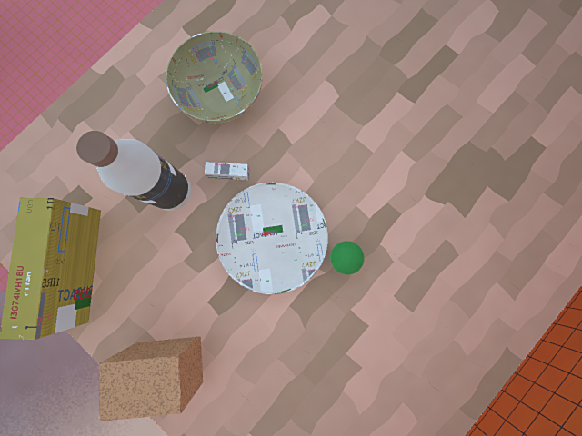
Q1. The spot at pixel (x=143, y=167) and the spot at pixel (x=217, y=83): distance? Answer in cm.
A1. approximately 22 centimeters

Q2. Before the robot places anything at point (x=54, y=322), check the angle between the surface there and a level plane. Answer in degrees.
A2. approximately 90°

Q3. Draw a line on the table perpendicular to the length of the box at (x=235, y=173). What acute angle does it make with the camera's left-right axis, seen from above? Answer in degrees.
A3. approximately 88°

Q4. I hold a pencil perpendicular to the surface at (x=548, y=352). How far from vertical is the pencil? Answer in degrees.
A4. approximately 90°

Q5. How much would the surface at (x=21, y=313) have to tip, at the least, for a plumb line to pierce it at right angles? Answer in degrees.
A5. approximately 0°

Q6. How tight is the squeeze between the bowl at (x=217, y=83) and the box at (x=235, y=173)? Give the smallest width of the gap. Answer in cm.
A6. approximately 5 centimeters

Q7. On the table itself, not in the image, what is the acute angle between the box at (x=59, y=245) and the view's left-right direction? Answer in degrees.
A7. approximately 88°

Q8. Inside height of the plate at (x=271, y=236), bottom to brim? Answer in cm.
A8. approximately 1 centimeter

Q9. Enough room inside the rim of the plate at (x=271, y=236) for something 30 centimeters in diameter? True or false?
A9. false

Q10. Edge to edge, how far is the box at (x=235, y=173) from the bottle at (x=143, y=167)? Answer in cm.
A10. approximately 3 centimeters

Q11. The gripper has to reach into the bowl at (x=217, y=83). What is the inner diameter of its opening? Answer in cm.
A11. approximately 13 centimeters

